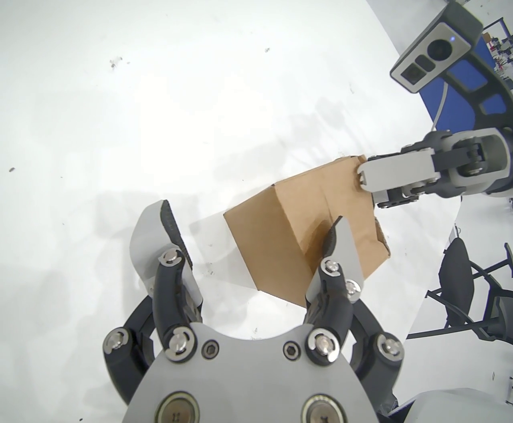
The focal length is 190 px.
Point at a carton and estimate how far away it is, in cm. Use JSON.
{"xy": [277, 235], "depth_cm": 11.8}
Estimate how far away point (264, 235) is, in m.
0.130
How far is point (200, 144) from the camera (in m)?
0.172
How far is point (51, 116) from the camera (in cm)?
12.4
